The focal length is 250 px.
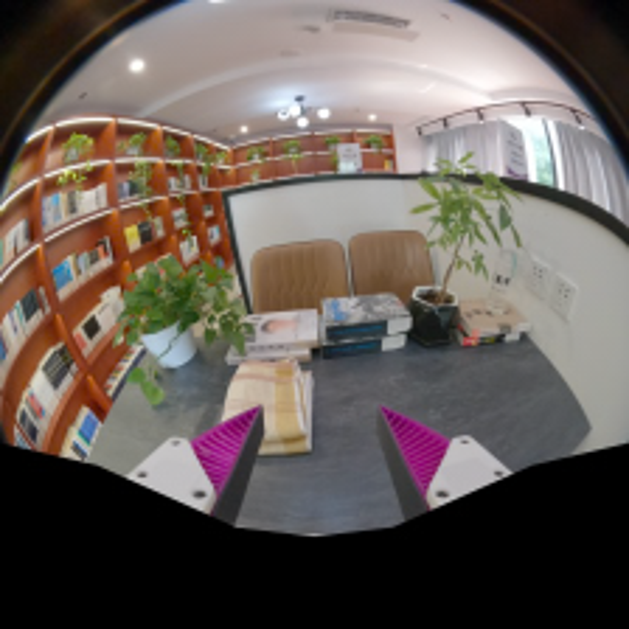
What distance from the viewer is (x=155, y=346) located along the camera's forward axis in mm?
537

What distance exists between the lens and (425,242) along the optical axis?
108.6cm

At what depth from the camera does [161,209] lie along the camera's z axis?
202.1 cm

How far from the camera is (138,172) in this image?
59.54 inches

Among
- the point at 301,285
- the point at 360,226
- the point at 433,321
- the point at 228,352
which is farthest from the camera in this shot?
the point at 360,226

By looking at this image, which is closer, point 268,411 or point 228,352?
point 268,411

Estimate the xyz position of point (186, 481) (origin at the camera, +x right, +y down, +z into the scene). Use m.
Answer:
(-0.048, 0.063, 0.065)

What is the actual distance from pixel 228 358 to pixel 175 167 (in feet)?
9.477

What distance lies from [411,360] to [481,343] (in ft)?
0.716

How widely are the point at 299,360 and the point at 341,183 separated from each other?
123.8 centimetres

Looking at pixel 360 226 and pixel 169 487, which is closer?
pixel 169 487

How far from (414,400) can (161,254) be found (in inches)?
107.40

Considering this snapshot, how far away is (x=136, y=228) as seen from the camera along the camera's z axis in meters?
1.665

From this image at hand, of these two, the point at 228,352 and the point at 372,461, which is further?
the point at 228,352

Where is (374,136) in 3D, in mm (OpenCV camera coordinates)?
(1162, -3449, 3741)

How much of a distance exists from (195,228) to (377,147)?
365.6 cm

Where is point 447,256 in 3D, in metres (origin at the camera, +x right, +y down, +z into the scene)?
(0.623, -0.266, 1.013)

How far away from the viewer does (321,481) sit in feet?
1.045

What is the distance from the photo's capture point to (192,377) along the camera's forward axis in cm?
56.0

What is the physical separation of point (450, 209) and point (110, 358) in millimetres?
2344

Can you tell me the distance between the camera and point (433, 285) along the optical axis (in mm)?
1125

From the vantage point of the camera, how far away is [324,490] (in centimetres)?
30.4

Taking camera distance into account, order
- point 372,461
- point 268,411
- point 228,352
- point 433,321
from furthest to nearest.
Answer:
point 228,352 → point 433,321 → point 268,411 → point 372,461
